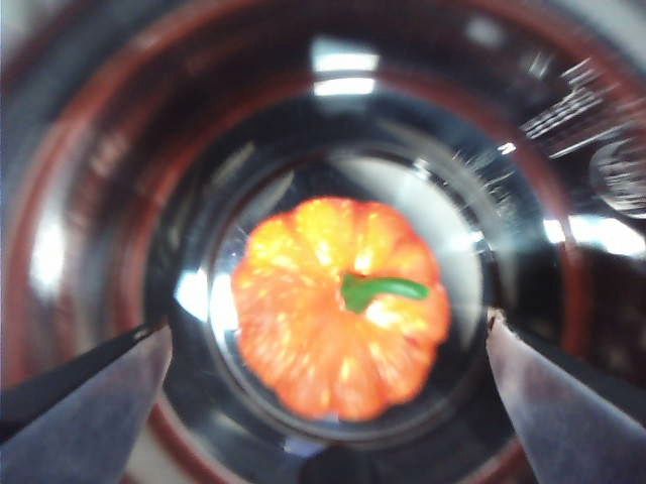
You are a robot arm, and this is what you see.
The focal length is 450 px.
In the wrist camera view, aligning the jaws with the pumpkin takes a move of 0.3 cm right and 0.4 cm up.
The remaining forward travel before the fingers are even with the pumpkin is 1.4 cm.
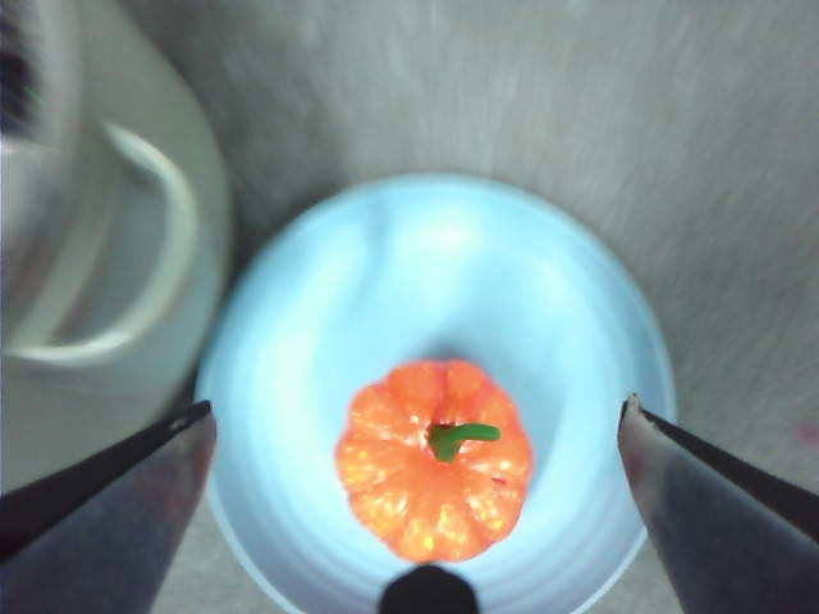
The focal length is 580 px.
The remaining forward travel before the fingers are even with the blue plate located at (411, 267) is 15.3 cm.
